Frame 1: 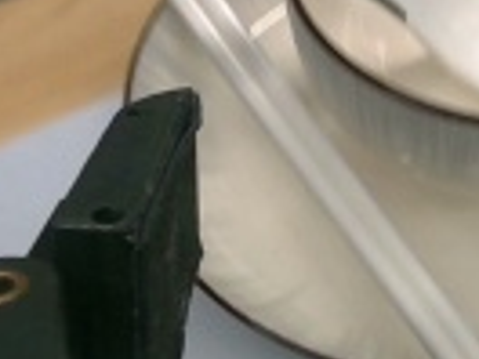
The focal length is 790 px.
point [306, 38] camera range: 17.5 cm
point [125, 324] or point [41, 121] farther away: point [41, 121]
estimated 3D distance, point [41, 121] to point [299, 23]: 14.6 cm
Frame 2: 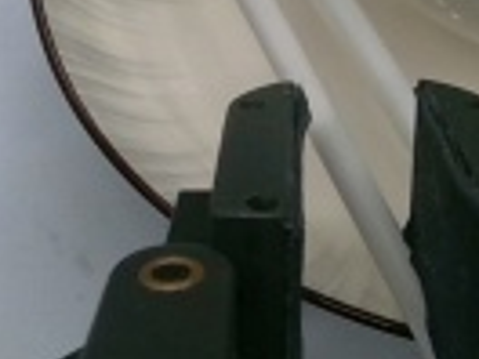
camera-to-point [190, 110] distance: 14.4 cm
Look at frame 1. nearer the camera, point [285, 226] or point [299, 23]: point [299, 23]
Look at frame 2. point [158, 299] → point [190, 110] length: 8.1 cm
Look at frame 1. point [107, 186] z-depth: 7.8 cm
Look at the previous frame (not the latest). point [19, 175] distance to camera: 25.2 cm
